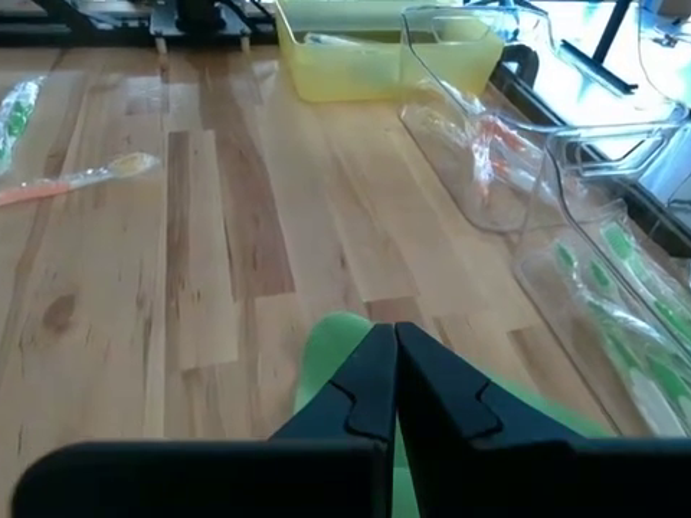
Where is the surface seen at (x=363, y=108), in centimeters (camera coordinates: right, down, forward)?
(2.1, -17.1, 52.9)

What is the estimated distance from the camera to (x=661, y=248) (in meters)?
0.393

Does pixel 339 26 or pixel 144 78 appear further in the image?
pixel 339 26

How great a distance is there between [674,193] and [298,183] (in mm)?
353

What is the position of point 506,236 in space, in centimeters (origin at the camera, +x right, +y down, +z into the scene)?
(13.6, -1.9, 39.1)

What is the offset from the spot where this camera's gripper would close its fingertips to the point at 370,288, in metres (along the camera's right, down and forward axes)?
(0.005, 0.003, 0.229)

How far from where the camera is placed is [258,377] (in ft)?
0.918

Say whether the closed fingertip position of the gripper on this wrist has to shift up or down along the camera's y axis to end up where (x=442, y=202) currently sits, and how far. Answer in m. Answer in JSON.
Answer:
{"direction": "up", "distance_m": 0.069}

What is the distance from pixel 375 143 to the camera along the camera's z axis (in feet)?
1.571

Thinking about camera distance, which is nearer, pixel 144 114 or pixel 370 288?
pixel 370 288

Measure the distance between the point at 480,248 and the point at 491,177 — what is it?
0.089 meters

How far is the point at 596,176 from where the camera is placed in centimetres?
43.7

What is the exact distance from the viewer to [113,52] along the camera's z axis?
0.579 metres

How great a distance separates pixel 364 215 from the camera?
1.301 feet

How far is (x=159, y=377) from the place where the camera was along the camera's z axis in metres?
0.274

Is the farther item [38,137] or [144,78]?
[144,78]

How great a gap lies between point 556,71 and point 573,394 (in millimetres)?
510

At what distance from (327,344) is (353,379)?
0.711ft

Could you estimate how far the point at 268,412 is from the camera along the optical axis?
10.41 inches

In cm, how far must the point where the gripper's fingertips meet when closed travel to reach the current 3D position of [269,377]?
18.9

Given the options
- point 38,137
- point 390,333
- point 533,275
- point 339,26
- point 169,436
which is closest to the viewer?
point 390,333

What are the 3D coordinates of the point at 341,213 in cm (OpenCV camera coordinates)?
(-0.3, -3.8, 39.6)

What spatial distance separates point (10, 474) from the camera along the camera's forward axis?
231mm

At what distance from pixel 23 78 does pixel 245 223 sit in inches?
13.72

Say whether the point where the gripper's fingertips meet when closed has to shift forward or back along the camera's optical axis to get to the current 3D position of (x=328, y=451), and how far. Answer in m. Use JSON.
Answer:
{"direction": "back", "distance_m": 0.075}

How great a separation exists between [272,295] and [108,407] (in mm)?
119

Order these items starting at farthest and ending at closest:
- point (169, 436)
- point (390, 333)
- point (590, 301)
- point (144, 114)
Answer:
point (144, 114), point (590, 301), point (169, 436), point (390, 333)
